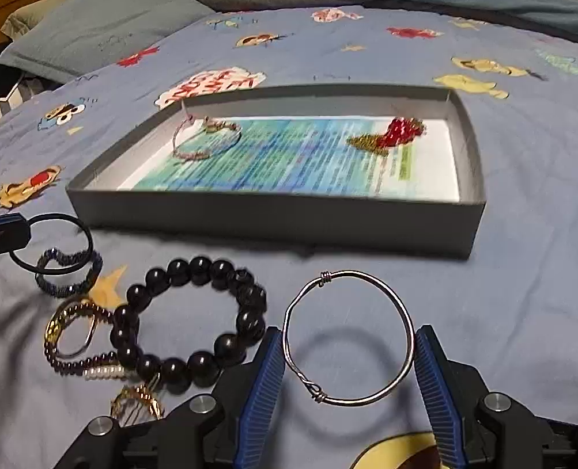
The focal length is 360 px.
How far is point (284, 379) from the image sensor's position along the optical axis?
14.4cm

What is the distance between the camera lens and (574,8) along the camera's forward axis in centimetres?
66.4

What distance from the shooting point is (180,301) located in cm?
18.9

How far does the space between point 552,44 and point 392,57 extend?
1.862ft

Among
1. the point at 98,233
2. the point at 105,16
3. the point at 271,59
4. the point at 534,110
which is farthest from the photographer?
the point at 105,16

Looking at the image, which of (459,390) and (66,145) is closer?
(459,390)

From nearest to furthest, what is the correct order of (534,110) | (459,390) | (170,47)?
(459,390) < (534,110) < (170,47)

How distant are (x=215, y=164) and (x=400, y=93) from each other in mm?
181

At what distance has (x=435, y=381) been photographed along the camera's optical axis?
3.23 inches

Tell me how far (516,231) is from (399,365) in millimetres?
116

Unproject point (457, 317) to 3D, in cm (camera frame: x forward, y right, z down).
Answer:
(14.5, 7.6, 3.8)

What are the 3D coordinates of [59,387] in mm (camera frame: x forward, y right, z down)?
(167, -143, 88)

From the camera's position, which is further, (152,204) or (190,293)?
(152,204)

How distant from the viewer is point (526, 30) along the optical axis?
77.7cm

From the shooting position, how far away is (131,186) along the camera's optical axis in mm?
298

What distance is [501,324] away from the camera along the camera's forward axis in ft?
0.443

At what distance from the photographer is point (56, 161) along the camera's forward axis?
39.1cm

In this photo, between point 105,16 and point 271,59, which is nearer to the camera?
point 271,59

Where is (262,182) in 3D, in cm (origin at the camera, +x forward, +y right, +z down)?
(26.2, -2.0, -3.9)

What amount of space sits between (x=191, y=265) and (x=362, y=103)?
22.6 centimetres

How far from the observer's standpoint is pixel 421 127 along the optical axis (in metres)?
0.290

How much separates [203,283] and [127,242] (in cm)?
8.0

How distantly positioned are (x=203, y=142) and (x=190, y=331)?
220mm
